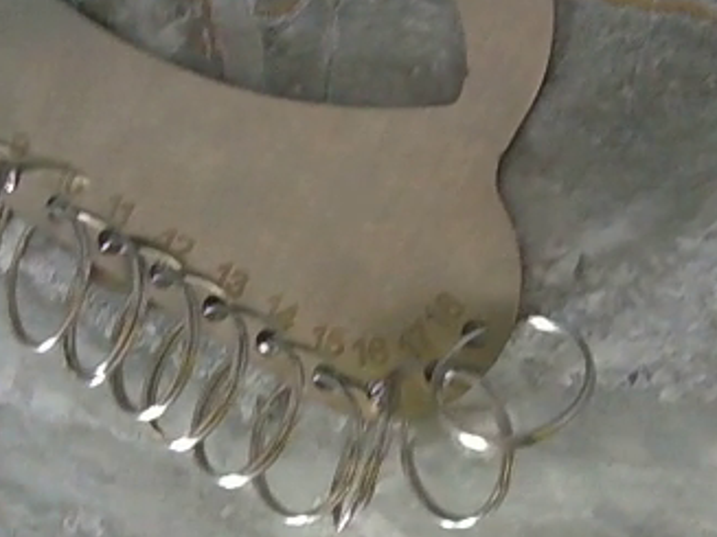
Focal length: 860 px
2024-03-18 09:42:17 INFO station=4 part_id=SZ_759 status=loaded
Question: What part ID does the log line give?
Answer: SZ_759

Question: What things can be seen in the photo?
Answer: A flat numbered plate, metal rings, a mottled grey surface

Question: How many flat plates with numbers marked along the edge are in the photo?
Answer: One

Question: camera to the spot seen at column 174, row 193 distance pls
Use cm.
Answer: 13.9 cm

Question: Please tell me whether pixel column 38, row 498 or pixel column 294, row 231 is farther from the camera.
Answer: Pixel column 38, row 498

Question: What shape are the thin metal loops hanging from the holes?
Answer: Round, like circles

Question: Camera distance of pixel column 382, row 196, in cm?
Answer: 12.8 cm

